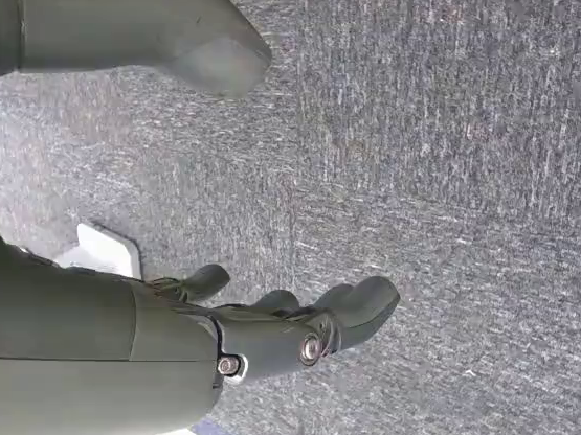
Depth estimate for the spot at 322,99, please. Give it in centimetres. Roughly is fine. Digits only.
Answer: 73
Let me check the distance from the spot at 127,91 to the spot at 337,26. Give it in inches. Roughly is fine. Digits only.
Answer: 24
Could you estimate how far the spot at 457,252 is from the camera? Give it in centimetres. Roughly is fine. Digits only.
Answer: 67
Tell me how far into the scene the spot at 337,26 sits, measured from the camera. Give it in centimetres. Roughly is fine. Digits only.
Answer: 68
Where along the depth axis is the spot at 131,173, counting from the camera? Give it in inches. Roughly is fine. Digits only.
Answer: 45
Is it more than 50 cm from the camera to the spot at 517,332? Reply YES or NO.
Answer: YES
